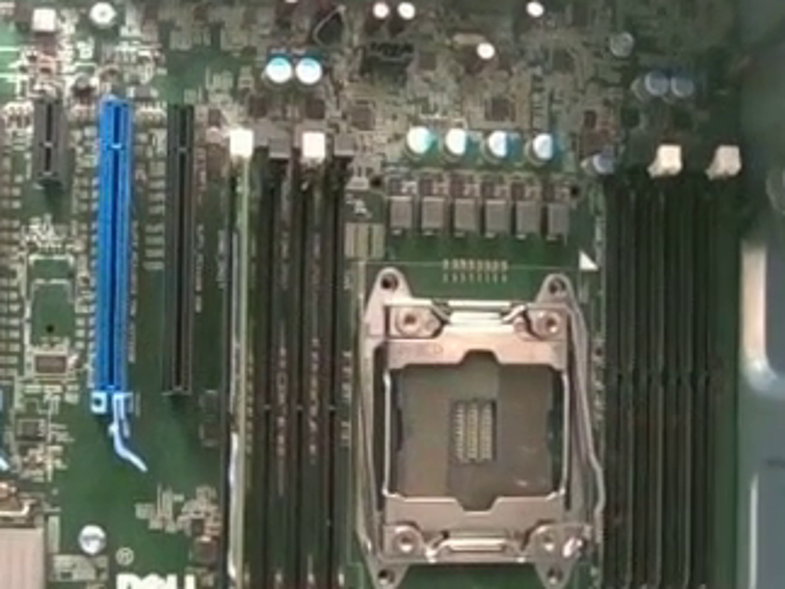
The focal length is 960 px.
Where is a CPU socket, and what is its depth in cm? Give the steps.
Pixel: (466, 437)
Opposite edges: (473, 301), (473, 563)
Size in the image = 563 - 301 = 262 px
True size ≈ 8.4 cm
Depth = focal length · true size / size in the image = 960 · 8.4 / 262 = 30.8 cm
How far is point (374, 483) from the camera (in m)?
0.306
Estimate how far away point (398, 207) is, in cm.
30.5
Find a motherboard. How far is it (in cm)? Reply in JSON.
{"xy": [224, 364], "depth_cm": 30.5}
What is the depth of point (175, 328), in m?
0.300
